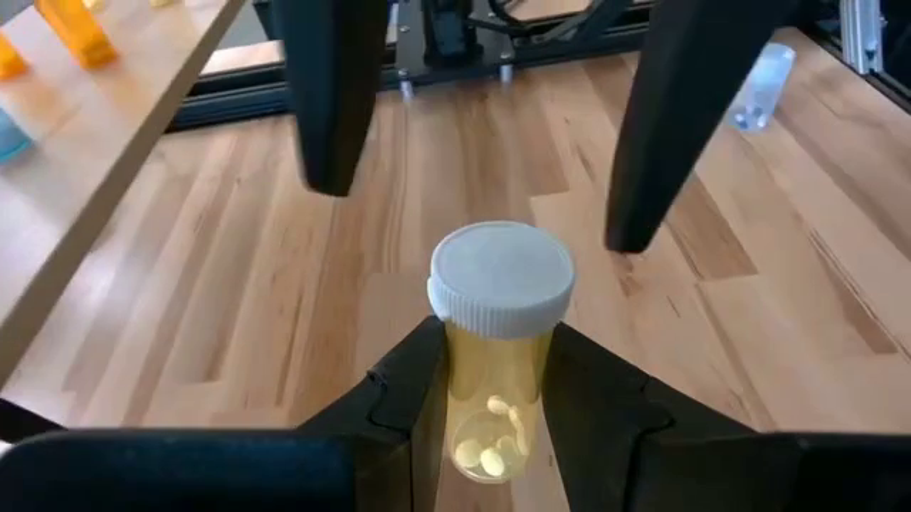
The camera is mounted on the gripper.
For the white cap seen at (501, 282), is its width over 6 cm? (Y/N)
N

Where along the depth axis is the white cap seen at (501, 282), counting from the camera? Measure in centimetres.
8.6

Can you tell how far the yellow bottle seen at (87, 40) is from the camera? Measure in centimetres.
27.7

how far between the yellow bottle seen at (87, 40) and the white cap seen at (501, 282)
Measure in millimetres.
331

